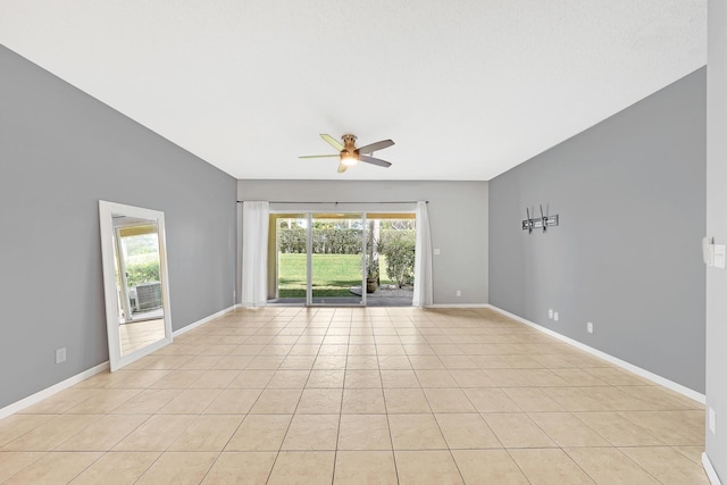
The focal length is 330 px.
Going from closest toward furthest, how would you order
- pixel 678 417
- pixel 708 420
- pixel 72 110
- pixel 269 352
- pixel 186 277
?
pixel 708 420
pixel 678 417
pixel 72 110
pixel 269 352
pixel 186 277

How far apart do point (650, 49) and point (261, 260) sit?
6.27 m

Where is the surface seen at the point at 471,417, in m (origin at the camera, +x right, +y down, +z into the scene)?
(0.81, 1.30, 2.44)

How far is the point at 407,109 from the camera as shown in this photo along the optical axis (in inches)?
133

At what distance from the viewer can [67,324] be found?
9.55 ft

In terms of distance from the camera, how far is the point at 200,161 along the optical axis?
5.34m

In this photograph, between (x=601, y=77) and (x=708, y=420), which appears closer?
(x=708, y=420)

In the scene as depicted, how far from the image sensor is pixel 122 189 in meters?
3.61

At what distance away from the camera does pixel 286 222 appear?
7.05 m

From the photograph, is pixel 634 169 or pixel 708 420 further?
pixel 634 169

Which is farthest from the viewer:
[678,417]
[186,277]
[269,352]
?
[186,277]

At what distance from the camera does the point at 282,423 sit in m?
2.36

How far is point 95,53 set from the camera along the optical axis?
2451mm

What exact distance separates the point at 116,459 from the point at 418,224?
5.75 m

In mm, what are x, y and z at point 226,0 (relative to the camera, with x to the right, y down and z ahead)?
(-791, -1398, 1900)

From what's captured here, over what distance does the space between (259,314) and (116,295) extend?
294 cm

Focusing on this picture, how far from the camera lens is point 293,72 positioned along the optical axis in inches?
105

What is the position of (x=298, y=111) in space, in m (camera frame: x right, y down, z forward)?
(-0.68, -1.36, 3.42)

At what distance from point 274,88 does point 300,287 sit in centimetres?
479

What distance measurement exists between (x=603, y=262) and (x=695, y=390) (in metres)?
1.39

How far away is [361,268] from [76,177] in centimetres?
487

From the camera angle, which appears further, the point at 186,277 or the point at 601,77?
the point at 186,277

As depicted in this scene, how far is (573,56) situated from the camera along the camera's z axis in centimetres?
244
